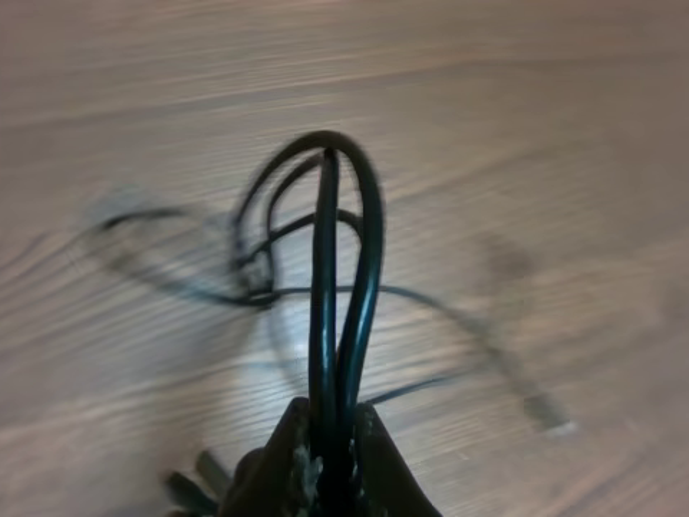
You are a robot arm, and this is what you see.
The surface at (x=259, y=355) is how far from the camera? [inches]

13.3

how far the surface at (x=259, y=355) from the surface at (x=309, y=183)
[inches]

5.6

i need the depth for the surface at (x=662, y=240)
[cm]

44.7

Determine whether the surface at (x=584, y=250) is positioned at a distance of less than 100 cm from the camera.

Yes

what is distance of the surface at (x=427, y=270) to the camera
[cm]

38.4

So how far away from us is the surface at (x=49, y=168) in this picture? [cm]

33.9

